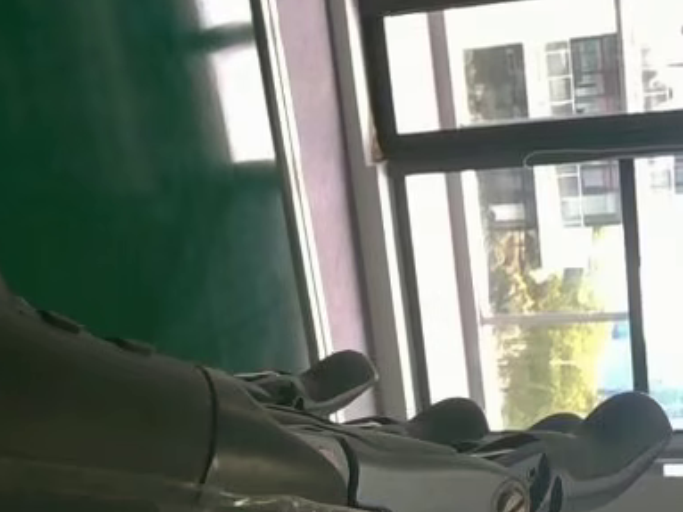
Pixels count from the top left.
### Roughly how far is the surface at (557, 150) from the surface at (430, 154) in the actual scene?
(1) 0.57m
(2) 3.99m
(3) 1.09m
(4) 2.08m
1

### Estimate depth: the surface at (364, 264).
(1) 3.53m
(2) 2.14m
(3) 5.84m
1

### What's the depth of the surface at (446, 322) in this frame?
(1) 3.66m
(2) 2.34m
1

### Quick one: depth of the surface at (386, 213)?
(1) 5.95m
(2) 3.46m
2

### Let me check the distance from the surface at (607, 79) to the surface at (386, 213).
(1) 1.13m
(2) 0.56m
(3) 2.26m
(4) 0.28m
1

